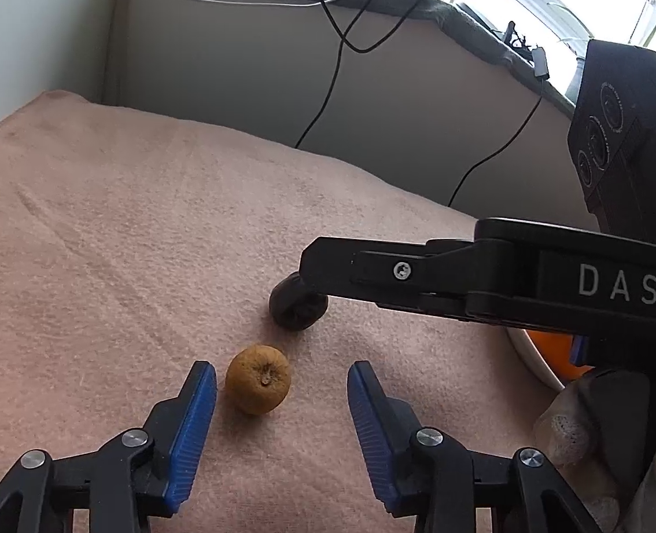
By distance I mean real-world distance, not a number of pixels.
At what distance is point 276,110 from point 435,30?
22.2cm

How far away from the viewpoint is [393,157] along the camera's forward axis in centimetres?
45.5

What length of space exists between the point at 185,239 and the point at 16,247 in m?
0.092

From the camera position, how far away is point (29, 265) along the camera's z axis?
4.81 inches

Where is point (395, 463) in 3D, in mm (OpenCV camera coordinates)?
(17, 45, 73)

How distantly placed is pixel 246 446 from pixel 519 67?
20.38 inches

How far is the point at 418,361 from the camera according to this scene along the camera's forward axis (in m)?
0.186

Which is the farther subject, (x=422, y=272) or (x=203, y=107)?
(x=203, y=107)

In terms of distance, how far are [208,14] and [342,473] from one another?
0.429m

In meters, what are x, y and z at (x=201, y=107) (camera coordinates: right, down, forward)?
(-0.149, -0.196, 0.384)

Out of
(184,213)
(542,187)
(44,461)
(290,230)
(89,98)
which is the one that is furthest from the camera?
(542,187)

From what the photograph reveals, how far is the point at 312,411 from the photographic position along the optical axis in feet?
0.465

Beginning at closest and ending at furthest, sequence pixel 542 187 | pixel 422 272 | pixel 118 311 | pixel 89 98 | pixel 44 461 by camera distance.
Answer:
pixel 44 461 < pixel 422 272 < pixel 118 311 < pixel 89 98 < pixel 542 187

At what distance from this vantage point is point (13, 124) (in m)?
0.171

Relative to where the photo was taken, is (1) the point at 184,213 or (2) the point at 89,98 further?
(2) the point at 89,98

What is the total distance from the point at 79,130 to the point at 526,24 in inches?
57.51

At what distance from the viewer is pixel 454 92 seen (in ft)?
1.308

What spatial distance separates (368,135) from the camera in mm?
432

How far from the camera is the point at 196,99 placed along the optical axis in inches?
14.79

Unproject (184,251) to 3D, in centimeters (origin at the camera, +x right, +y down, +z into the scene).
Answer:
(-7.2, -0.8, 17.0)

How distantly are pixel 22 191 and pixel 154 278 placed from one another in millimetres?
105

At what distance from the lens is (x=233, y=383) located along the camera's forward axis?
0.402 feet

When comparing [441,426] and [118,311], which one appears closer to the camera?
[118,311]
